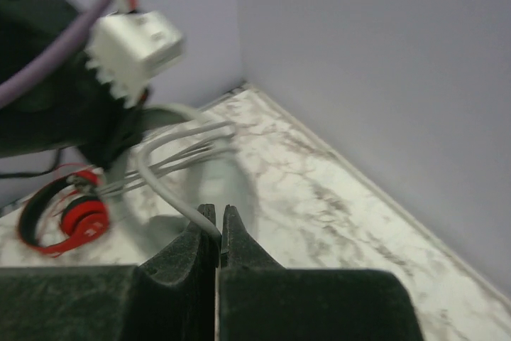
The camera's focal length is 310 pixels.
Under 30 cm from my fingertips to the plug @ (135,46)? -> Yep.
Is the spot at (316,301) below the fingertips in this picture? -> Yep.
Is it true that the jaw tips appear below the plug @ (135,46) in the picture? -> Yep.
